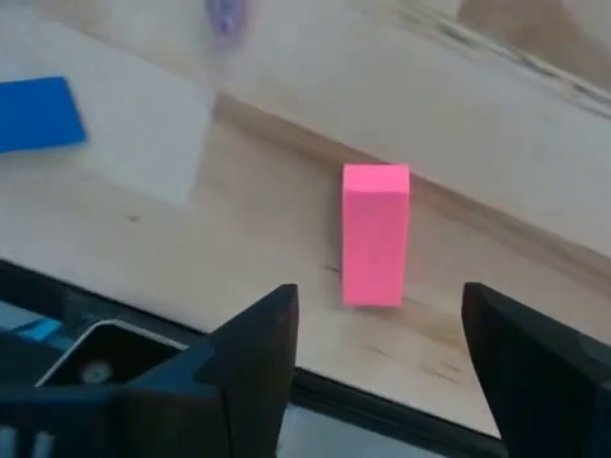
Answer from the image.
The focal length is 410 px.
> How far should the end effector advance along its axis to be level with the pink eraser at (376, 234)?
Looks like 0.030 m.
